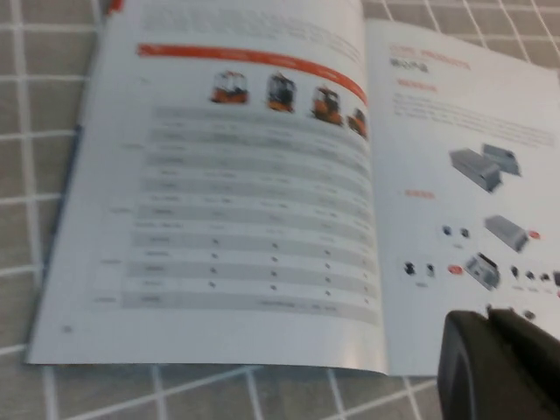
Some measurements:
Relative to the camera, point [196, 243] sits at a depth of 12.8 inches.
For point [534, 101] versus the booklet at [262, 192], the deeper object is point [534, 101].
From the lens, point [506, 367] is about 3.4 inches away.
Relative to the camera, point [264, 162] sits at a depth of 14.1 inches.
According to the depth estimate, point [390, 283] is 14.4 inches from the camera.
